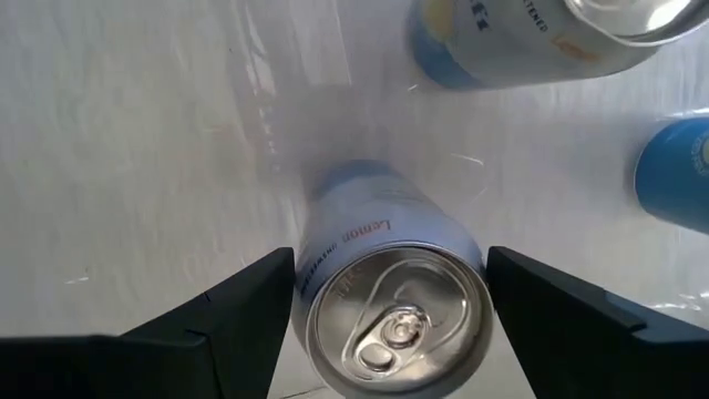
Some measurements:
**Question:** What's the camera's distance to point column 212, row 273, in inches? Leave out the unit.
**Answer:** 8.8

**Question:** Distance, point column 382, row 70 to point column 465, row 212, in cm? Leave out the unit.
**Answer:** 10.0

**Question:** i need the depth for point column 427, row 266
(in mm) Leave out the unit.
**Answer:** 97

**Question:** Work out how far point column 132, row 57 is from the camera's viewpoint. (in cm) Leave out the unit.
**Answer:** 19.0

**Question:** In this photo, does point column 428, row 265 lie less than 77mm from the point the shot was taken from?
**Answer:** no

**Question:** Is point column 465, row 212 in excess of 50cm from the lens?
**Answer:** no

